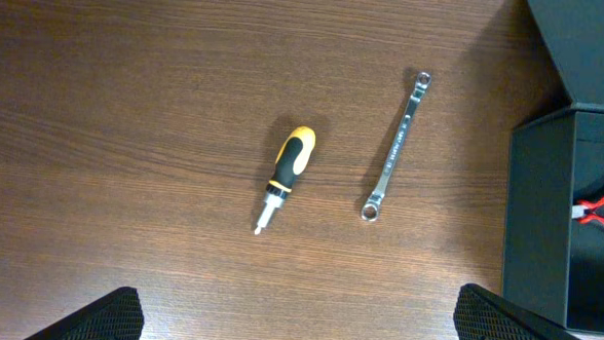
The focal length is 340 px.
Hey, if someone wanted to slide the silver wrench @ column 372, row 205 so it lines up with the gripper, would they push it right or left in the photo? left
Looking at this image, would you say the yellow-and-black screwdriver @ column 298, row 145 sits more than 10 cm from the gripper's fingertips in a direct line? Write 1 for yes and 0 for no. 1
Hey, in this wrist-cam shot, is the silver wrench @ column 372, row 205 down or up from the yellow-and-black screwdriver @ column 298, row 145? down
